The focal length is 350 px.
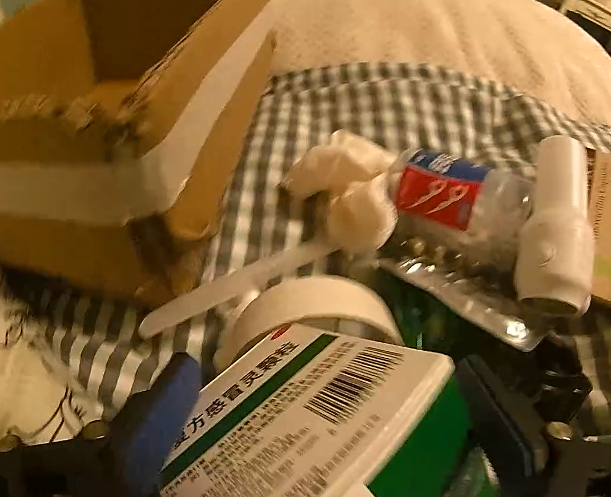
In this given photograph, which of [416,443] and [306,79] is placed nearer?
[416,443]

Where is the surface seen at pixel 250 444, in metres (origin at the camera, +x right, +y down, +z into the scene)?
(-0.017, 0.058, 0.093)

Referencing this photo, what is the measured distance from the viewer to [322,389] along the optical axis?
107 millimetres

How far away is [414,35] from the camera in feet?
1.08

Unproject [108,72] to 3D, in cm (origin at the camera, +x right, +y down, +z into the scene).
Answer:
(-24.1, -21.3, 33.9)

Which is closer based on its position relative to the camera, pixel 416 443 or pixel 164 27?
pixel 416 443

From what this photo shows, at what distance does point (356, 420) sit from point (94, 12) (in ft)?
1.44

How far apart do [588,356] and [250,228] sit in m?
0.23

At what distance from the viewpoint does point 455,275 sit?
0.588 feet

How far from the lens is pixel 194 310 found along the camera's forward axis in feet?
0.68

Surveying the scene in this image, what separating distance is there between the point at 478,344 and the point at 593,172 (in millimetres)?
144

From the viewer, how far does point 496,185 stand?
179 mm

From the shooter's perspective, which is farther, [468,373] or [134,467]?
[468,373]

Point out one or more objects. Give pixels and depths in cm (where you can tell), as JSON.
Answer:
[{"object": "white plastic strip", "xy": [238, 283], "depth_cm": 22.0}, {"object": "white bottle", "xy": [558, 226], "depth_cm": 14.1}, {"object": "open cardboard box", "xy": [100, 112], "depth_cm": 9.1}, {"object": "tape roll", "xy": [312, 311], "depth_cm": 14.9}, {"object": "small water bottle", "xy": [454, 197]}, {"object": "blister pack", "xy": [465, 294], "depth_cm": 16.3}]

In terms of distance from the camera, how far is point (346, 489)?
69 millimetres

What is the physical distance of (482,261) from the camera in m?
0.18

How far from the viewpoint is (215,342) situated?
0.21m

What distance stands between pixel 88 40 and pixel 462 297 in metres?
0.45
